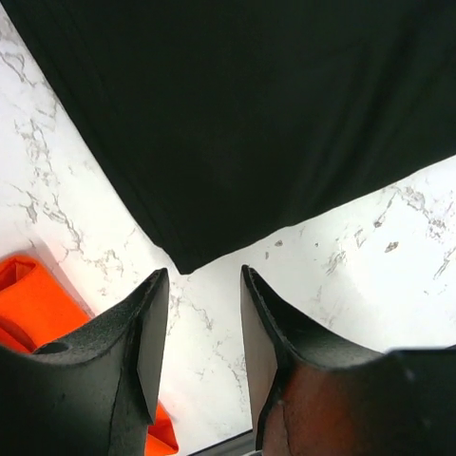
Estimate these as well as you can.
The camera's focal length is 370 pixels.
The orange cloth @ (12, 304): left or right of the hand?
Left, as far as I can tell.
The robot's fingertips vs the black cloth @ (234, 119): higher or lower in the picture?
In the picture, the robot's fingertips appear lower than the black cloth @ (234, 119).
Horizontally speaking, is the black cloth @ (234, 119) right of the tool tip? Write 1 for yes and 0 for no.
1
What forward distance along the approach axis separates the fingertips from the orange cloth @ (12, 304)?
2.6 cm in the pointing direction.
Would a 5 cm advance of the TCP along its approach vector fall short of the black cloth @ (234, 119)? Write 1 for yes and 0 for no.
1
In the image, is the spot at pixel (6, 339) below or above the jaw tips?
In the image, the spot at pixel (6, 339) is below the jaw tips.
